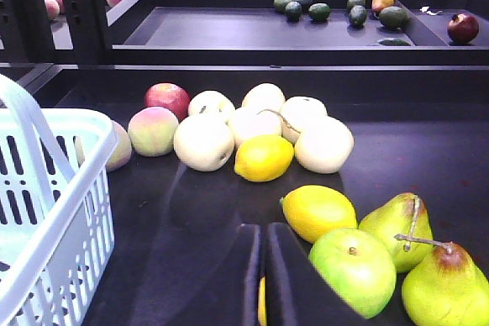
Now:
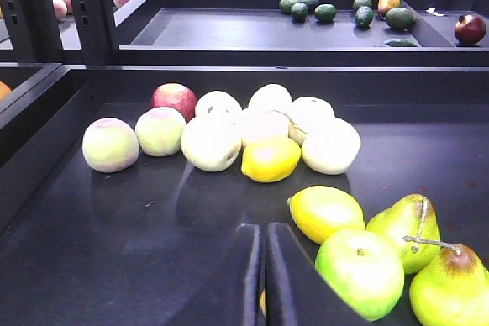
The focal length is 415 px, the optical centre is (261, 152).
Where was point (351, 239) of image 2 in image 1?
[343, 238]
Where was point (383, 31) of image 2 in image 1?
[377, 30]
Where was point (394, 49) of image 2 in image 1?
[388, 48]
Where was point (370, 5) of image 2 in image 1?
[364, 4]
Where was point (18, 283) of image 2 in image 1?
hidden
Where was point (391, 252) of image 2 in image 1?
[383, 251]
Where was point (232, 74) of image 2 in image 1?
[225, 73]
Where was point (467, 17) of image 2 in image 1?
[460, 16]
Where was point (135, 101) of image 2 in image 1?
[128, 100]
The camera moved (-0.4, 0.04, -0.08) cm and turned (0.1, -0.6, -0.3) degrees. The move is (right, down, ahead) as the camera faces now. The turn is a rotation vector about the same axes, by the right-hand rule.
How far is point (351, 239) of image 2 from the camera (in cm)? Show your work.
Match in image 1: (343, 238)
Lens distortion: small
Corrected for the turn = (343, 238) rotated by (-0.1, 0.6, 0.3) degrees = (347, 239)
Parallax in x = 347 - 351 = -4 px, too small to triangulate
Depth ≈ 39.5 cm
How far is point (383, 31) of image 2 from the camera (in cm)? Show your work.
Match in image 1: (377, 30)
Lens distortion: small
Corrected for the turn = (377, 30) rotated by (-0.1, 0.6, 0.3) degrees = (382, 31)
Parallax in x = 382 - 383 = -1 px, too small to triangulate
Depth ≈ 129.0 cm
